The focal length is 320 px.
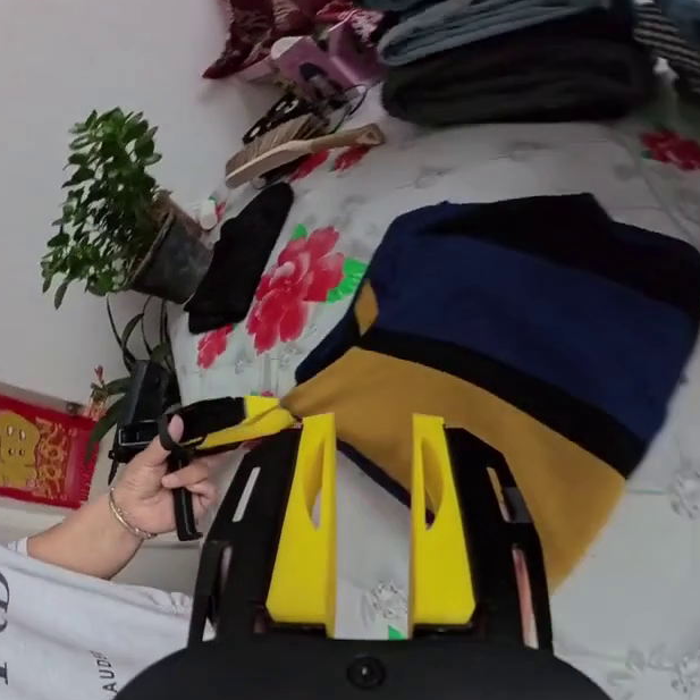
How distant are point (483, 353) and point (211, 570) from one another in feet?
0.715

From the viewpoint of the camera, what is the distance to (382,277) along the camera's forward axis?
1.059 feet

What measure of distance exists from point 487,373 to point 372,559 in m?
0.168

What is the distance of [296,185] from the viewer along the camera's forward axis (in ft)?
2.037

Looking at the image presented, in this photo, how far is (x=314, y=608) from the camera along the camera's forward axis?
5.0cm

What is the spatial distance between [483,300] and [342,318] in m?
0.162

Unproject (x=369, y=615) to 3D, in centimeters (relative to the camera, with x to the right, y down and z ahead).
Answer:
(1.6, 20.4, 19.1)

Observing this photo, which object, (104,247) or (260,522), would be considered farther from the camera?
(104,247)

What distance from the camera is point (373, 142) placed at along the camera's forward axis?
1.611ft

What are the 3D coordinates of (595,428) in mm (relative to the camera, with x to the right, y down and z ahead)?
(153, 40, 160)

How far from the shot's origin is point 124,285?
1.981 ft

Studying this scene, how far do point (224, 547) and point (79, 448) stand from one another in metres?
1.725

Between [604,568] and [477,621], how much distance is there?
16.2 cm

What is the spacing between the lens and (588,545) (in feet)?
0.440

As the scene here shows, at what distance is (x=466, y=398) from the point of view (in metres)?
0.218

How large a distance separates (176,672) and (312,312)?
38.4 cm

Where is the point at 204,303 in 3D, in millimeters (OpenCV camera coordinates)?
(-292, -104, 618)

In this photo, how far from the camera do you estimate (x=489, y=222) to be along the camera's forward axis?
27.2 cm

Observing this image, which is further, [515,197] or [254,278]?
[254,278]

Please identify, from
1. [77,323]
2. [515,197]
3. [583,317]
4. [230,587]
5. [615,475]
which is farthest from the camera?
[77,323]

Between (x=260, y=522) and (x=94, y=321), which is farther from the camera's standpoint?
(x=94, y=321)

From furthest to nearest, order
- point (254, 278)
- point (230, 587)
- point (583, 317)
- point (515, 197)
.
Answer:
point (254, 278)
point (515, 197)
point (583, 317)
point (230, 587)

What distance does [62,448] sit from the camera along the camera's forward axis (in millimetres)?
1107
